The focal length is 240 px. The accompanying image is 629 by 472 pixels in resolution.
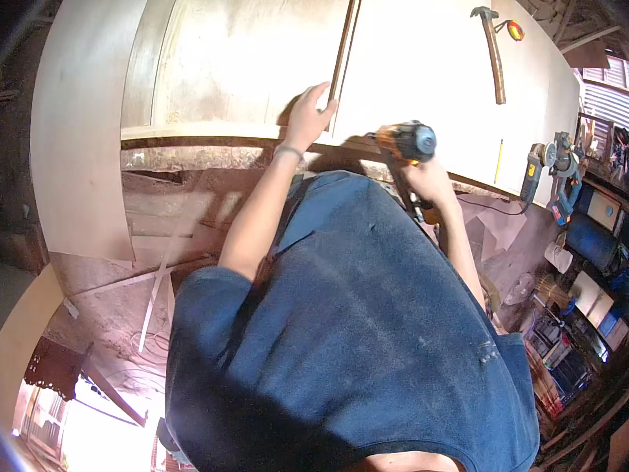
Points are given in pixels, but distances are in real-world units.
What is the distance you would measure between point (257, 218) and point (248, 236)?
3.3 centimetres

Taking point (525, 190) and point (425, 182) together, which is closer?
point (425, 182)

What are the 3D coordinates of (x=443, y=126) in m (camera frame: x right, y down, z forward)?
(0.337, -0.294, 0.526)

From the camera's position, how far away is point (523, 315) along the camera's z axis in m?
2.655

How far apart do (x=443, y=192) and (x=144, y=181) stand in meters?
1.468

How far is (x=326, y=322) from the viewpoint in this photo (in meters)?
0.219

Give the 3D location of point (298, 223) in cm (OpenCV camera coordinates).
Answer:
(-2.6, -2.0, 39.1)

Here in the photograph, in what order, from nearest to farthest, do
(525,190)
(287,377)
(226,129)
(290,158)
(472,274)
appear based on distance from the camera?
(287,377) < (472,274) < (290,158) < (226,129) < (525,190)

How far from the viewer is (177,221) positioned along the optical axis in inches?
49.74

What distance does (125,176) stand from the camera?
111.8 centimetres

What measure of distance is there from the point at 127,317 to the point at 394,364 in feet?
7.351

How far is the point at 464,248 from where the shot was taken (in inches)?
13.50

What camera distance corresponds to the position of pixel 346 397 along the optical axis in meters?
0.153

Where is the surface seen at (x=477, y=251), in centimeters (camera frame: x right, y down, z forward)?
(144.9, 13.0, 180.1)

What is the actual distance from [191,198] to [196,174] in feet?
0.448

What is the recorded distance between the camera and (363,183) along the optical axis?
380mm

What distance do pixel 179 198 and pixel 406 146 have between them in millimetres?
1285

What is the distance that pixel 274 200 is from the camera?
0.410m

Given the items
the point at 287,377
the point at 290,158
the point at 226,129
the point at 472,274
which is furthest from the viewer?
the point at 226,129

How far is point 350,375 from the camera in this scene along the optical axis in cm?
16.8

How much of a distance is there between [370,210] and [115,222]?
23.38 inches

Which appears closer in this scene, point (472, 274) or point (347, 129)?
point (472, 274)

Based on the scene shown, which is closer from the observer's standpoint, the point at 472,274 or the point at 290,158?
the point at 472,274
